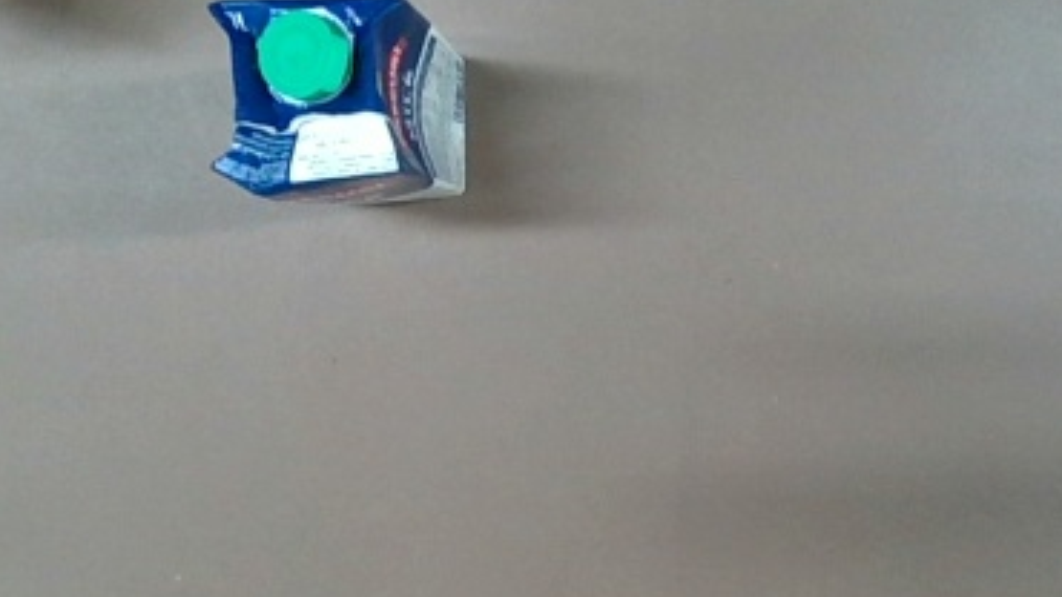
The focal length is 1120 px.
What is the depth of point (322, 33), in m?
0.386
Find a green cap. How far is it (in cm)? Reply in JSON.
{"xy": [302, 50], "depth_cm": 38.8}
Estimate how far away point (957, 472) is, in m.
0.615
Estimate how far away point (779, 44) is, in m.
0.580
